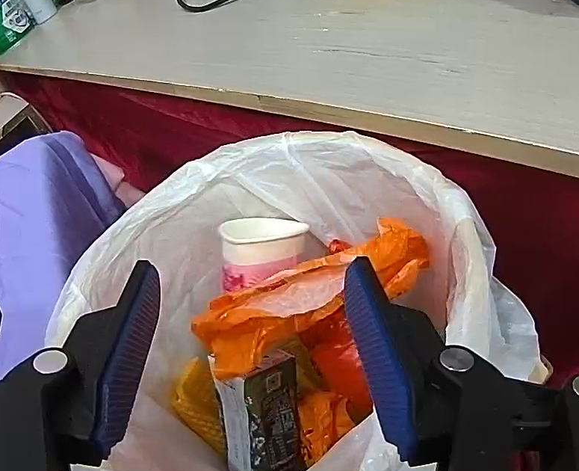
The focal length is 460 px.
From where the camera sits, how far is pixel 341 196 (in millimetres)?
331

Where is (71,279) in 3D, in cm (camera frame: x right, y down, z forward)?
(-14.3, 3.4, 28.4)

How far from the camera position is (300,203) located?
34.3cm

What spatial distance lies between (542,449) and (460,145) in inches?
8.32

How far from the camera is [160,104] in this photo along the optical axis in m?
0.59

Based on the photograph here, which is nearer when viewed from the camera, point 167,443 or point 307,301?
point 307,301

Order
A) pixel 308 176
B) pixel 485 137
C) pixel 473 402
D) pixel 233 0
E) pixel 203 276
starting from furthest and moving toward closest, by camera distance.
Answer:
pixel 233 0
pixel 203 276
pixel 308 176
pixel 485 137
pixel 473 402

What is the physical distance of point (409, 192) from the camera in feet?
0.88

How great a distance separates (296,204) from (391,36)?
0.15m

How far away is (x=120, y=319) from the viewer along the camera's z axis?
91mm

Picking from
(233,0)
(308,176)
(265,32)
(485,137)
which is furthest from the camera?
(233,0)

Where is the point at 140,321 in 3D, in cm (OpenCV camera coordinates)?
(-3.2, 2.0, 9.8)

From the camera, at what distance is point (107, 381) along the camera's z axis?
75 mm

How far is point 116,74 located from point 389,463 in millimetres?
475

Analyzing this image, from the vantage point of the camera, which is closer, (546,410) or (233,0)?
(546,410)

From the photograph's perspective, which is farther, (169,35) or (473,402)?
(169,35)

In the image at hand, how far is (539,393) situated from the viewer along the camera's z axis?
7.7 cm

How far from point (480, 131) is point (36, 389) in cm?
24.4

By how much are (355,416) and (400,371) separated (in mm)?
215

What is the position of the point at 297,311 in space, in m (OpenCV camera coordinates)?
(0.005, 0.041, 0.249)

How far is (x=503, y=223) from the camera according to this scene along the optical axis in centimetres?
29.2

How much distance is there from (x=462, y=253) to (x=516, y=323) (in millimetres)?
92

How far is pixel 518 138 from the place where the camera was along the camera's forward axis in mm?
228
